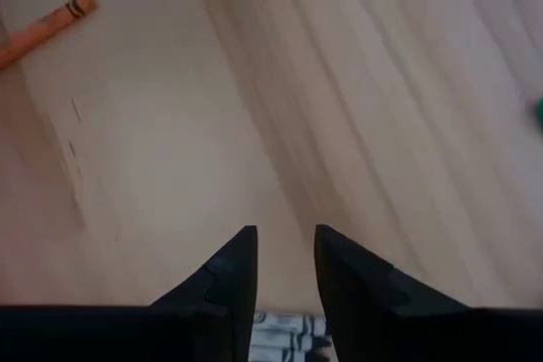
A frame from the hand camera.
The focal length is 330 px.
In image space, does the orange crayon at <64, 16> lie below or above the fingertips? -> above
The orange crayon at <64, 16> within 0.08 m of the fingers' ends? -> no
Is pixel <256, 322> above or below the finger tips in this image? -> below
